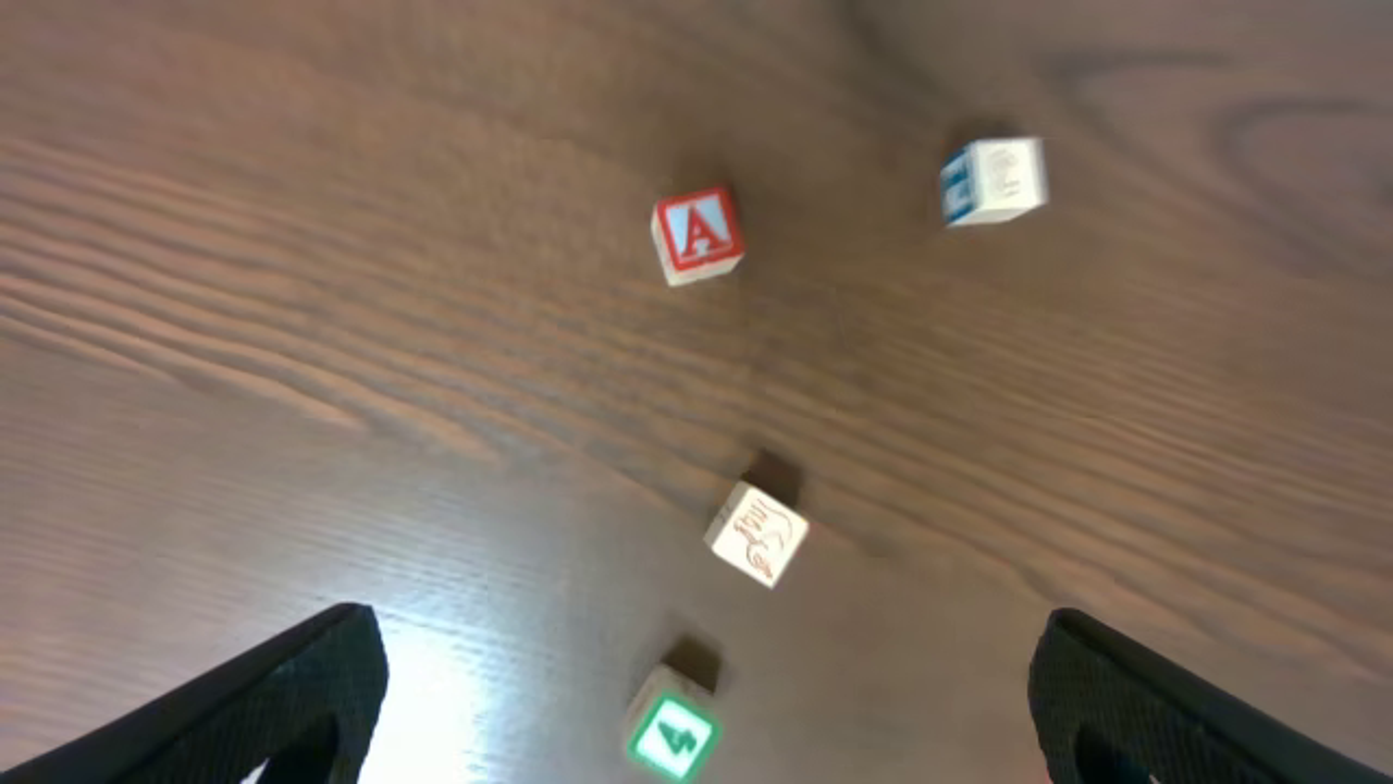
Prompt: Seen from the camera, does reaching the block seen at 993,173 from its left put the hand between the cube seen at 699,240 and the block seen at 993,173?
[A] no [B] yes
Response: [B] yes

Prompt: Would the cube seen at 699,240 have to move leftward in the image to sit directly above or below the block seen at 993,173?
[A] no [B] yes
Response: [A] no

